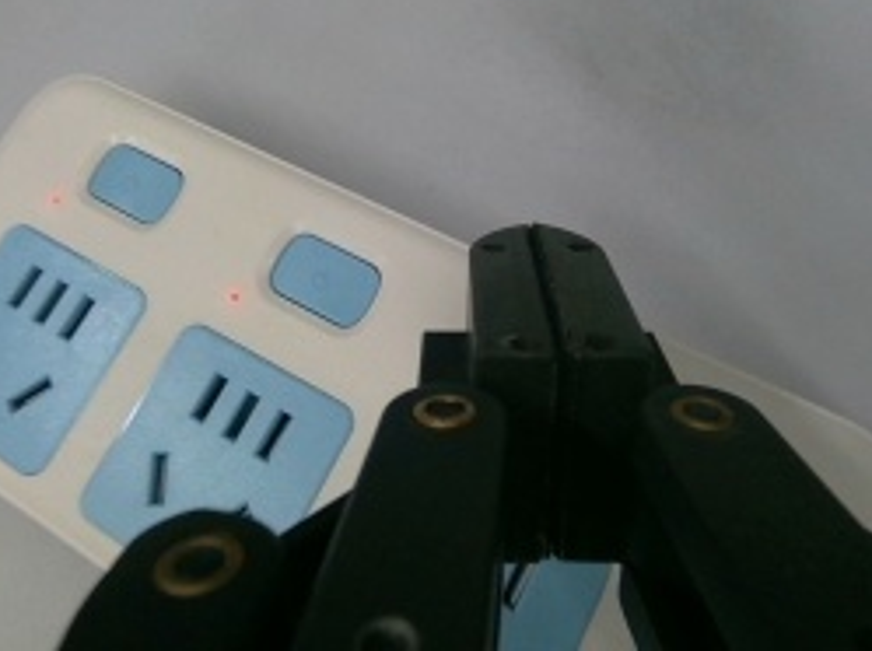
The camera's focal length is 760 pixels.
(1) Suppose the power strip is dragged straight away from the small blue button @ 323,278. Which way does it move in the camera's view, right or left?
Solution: left
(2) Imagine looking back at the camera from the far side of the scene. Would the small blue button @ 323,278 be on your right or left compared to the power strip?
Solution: left
